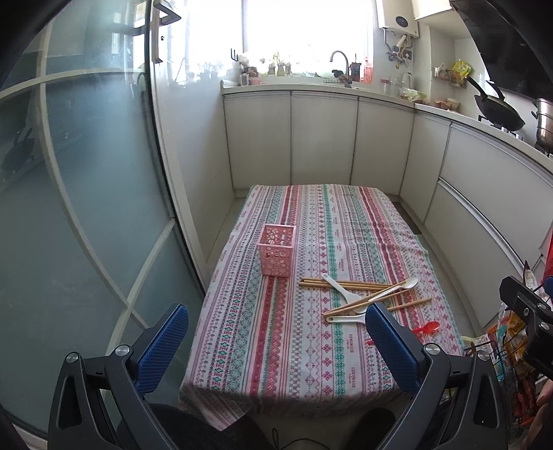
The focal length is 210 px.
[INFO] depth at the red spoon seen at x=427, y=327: 363 millimeters
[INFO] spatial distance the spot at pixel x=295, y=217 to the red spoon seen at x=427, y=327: 520 millimeters
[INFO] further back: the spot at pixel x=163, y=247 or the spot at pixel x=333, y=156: The spot at pixel x=333, y=156
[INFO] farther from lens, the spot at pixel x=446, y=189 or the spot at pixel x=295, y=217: The spot at pixel x=446, y=189
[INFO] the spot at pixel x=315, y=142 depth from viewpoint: 1192 millimeters
